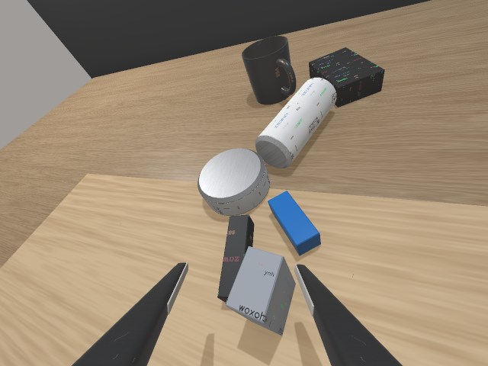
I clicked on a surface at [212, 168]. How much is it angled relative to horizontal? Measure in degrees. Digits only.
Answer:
0
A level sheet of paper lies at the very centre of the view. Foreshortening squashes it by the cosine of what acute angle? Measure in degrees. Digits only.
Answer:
43
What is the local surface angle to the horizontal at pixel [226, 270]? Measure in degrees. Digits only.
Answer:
0
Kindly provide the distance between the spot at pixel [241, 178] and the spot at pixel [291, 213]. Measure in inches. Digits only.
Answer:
2.7
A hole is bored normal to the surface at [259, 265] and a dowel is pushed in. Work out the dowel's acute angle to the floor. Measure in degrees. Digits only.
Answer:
90
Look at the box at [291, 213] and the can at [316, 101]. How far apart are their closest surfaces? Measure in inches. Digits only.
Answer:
1.8
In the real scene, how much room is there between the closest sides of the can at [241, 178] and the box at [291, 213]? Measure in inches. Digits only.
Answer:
0.7
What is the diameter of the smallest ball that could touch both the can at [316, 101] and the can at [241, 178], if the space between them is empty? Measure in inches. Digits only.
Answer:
0.3
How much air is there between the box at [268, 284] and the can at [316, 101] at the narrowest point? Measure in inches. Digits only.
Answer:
5.0
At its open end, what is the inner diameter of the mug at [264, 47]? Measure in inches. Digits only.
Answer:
2.9
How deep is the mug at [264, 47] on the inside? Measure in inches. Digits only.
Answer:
3.0
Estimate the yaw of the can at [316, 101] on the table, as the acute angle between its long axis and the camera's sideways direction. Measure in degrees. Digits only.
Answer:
52
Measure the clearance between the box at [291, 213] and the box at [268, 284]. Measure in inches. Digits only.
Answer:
1.0
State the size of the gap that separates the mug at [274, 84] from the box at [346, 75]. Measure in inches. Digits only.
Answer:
1.3
